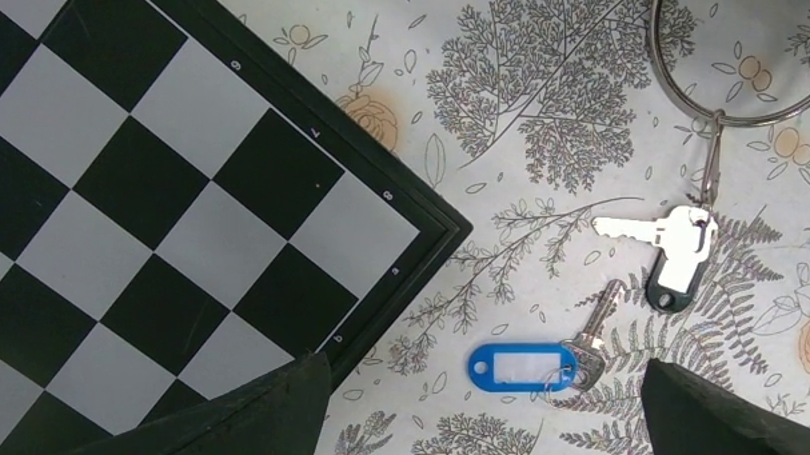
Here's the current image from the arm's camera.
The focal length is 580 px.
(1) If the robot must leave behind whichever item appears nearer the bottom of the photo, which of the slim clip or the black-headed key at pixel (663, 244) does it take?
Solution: the slim clip
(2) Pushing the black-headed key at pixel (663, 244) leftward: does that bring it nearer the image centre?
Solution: yes
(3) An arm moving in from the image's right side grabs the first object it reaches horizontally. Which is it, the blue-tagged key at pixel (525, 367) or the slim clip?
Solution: the slim clip
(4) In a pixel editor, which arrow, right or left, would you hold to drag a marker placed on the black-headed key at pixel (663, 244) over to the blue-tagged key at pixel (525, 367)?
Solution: left
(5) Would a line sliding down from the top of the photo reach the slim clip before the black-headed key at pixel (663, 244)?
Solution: yes
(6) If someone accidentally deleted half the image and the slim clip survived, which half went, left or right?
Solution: left
